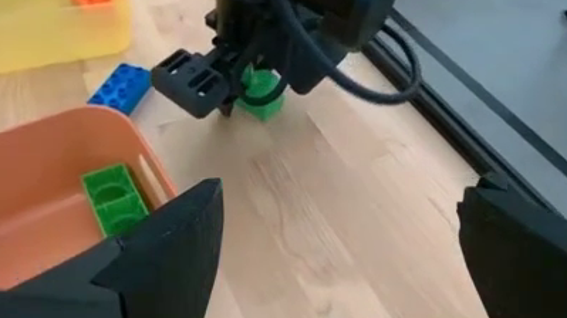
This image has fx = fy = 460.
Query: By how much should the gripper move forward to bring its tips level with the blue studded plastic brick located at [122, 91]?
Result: 30.5cm.
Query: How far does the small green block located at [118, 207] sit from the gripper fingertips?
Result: 24.5cm.
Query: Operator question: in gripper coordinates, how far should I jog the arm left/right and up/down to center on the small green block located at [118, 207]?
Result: Left: 12.9cm and down: 11.3cm.
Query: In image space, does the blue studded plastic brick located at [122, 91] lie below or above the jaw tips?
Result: Above.
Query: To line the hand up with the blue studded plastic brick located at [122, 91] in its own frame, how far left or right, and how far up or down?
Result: Left: 16.6cm and down: 7.0cm.
